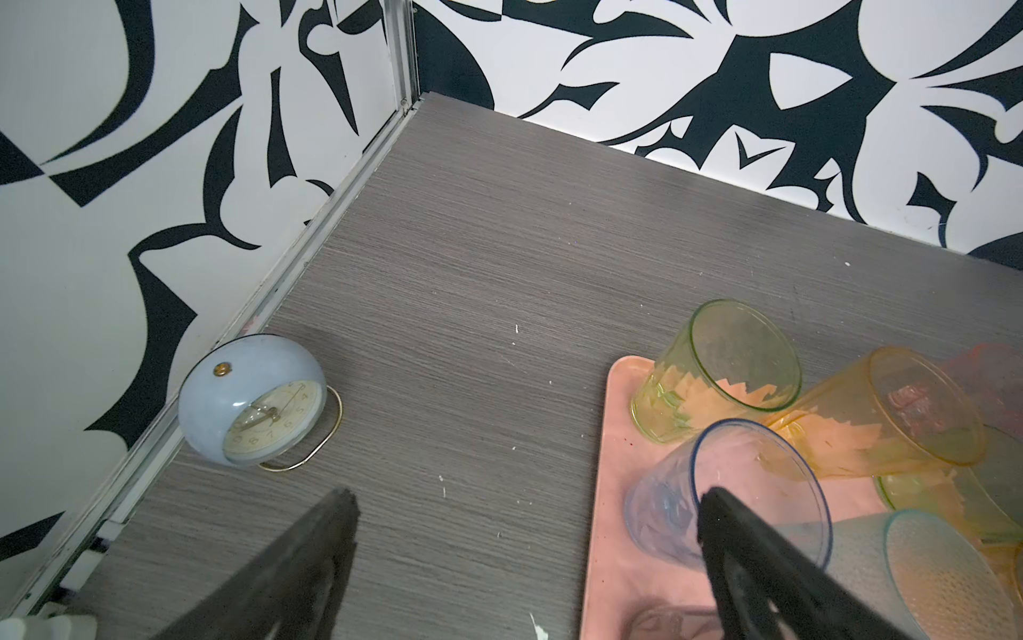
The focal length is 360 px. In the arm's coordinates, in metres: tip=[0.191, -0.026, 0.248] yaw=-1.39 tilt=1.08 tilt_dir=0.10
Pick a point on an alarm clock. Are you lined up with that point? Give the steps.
Alarm clock: pixel (253, 390)
Going straight down, the gripper lands at: (473, 555)
Error right in the picture: about -0.159 m
Error up in the picture: about 0.085 m
Picture right, in the arm's axes = (cos(yaw), sin(yaw)) = (cos(-1.39), sin(-1.39)) = (0.180, -0.984)
Picture up, in the arm's axes = (-sin(yaw), cos(yaw)) = (0.984, 0.180)
Move = error right * picture right + error up * picture up = -0.159 * (0.180, -0.984) + 0.085 * (0.984, 0.180) = (0.055, 0.172) m
Goal = tip + move = (0.191, -0.026) + (0.055, 0.172) = (0.246, 0.146) m
Distance to move = sqrt(0.055^2 + 0.172^2) = 0.181 m
Lined up (within 0.02 m)? 0.181 >= 0.02, so no
